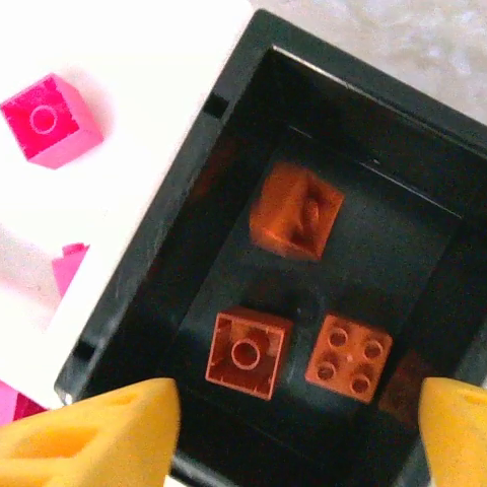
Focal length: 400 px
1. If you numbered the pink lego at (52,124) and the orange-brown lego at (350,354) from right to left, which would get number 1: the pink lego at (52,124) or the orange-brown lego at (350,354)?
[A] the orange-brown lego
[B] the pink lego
[A] the orange-brown lego
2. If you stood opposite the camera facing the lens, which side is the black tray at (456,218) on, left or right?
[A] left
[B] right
[A] left
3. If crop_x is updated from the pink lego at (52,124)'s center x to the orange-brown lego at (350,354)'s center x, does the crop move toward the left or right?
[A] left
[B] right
[B] right
